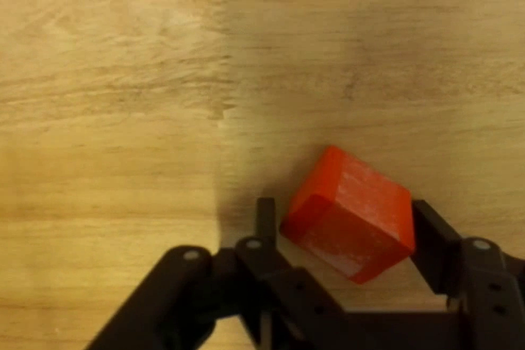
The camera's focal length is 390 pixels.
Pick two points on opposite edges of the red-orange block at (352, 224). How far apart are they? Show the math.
Physical size ≈ 4.1 cm
Endpoints: (328, 263), (384, 176)
Size in pixels = √((384 - 328)² + (263 - 176)²) = 103 px
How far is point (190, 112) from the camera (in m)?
0.164
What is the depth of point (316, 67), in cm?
15.4
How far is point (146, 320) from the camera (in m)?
0.089
